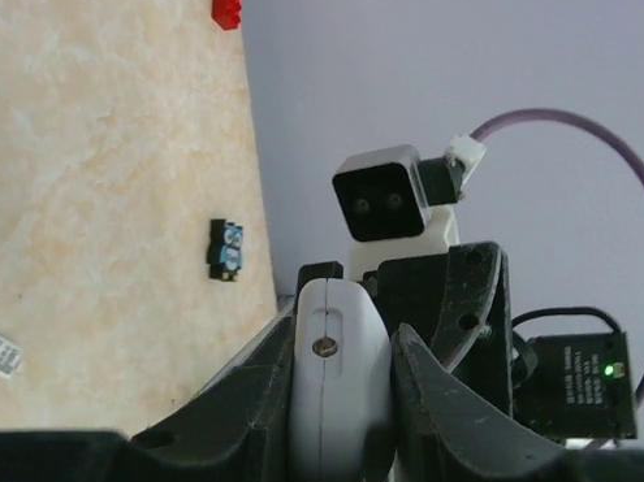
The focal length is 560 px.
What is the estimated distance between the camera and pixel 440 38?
2.357 feet

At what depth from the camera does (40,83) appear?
43.4 centimetres

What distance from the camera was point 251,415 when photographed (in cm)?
8.5

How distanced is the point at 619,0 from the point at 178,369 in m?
0.649

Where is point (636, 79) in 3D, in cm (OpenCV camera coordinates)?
(37.6, -19.2, 65.9)

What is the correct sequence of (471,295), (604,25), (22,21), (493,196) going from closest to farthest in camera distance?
(471,295) → (22,21) → (604,25) → (493,196)

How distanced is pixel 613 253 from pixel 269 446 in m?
0.751

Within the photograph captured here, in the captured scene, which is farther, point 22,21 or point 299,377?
point 22,21

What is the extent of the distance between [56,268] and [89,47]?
18.8 cm

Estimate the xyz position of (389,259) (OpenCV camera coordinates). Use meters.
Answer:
(0.035, 0.009, 0.285)

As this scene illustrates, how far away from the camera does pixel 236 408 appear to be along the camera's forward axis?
0.287 feet

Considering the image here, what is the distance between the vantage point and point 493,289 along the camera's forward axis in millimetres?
225

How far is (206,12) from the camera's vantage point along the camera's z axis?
0.665 metres

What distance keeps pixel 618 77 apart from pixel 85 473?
76.2 cm

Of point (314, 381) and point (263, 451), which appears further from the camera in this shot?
point (314, 381)

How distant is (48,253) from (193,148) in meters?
0.234

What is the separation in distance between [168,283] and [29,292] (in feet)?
0.571

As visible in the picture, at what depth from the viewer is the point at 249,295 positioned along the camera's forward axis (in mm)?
752

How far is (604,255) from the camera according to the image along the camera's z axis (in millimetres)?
726

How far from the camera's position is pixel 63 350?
1.464ft

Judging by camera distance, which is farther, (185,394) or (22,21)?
(185,394)

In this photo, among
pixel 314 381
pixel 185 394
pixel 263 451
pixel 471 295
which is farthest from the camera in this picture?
pixel 185 394

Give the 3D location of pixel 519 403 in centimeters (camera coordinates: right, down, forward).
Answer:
(10.4, 8.5, 28.7)
